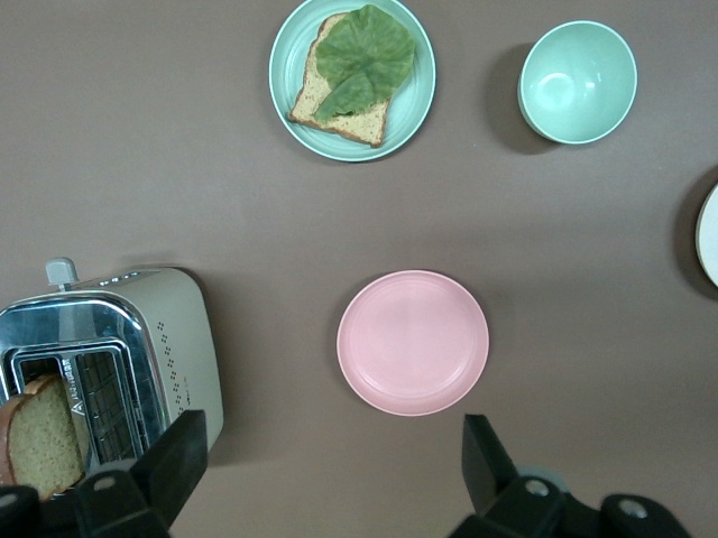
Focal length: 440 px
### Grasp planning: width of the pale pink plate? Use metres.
I'd estimate 0.201 meters.

